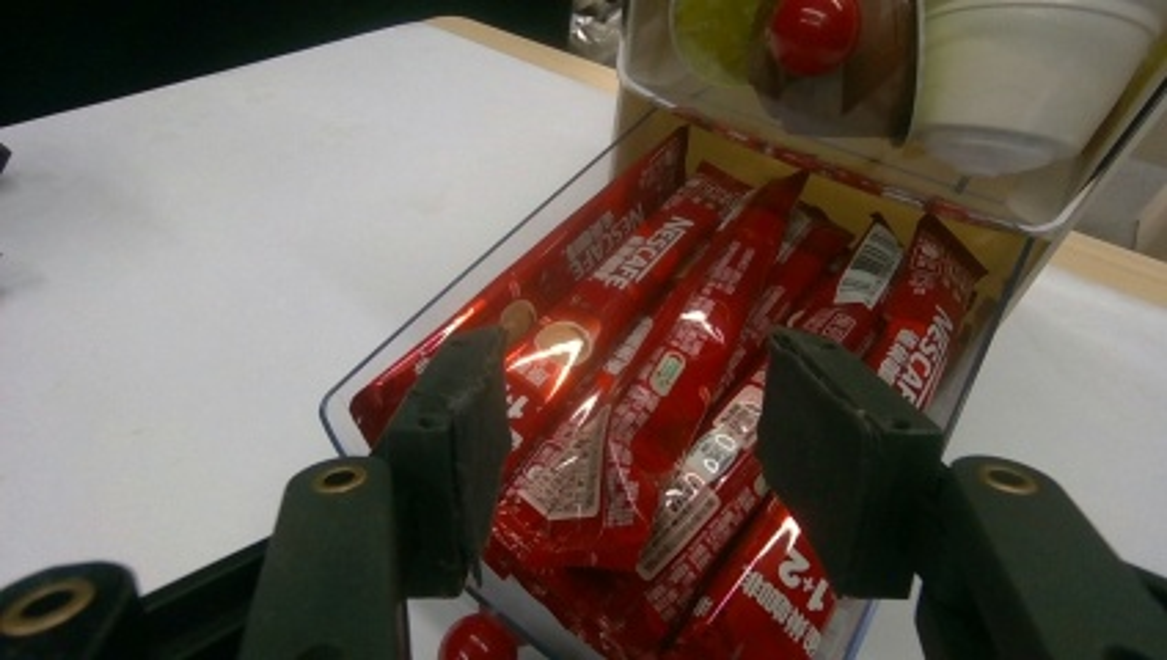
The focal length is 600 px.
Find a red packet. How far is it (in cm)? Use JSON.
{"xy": [928, 298], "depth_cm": 16.1}
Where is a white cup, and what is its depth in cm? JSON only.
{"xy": [1030, 61], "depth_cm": 12.1}
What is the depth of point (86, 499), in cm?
18.5
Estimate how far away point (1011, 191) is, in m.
0.138
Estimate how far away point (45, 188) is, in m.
0.304
